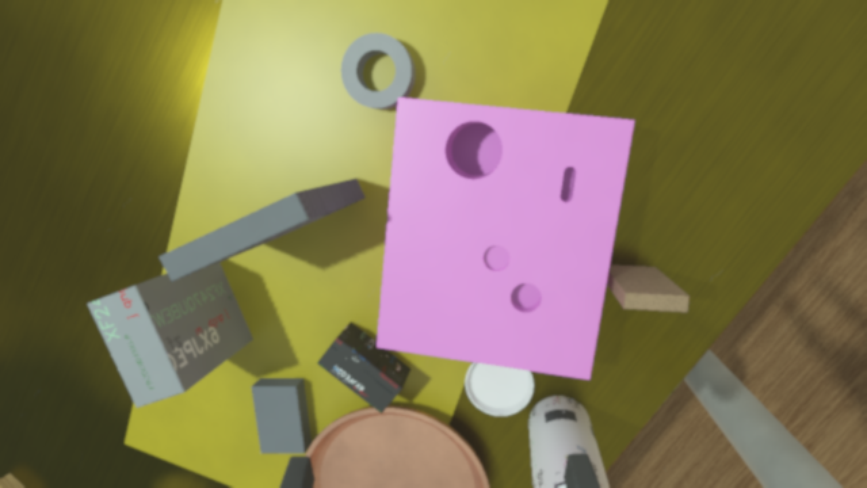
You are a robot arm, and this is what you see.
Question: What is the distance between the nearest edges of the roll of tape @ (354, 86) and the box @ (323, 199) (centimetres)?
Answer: 6

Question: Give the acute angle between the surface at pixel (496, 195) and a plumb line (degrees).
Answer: 90

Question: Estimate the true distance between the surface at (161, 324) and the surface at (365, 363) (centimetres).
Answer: 16

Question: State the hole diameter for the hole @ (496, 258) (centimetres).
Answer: 2

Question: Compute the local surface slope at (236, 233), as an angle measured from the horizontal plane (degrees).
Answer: 0

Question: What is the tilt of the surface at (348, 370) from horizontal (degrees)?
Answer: 0

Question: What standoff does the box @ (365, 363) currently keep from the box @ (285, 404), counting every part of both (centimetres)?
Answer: 4

